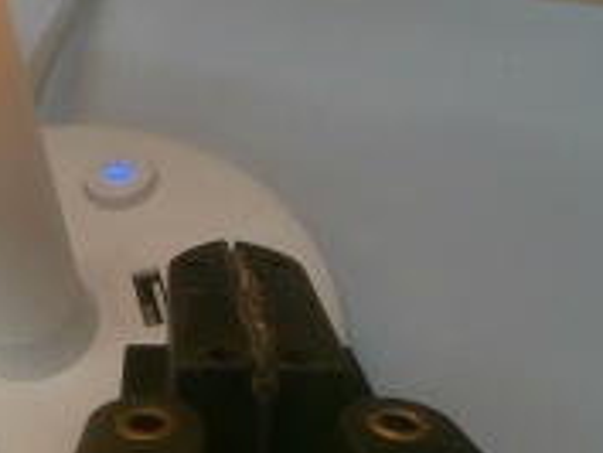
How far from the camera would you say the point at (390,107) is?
22.4 centimetres.
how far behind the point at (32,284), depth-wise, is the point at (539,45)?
13.5 centimetres.
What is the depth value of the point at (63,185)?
15.6 centimetres.
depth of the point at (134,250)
14.6 centimetres.
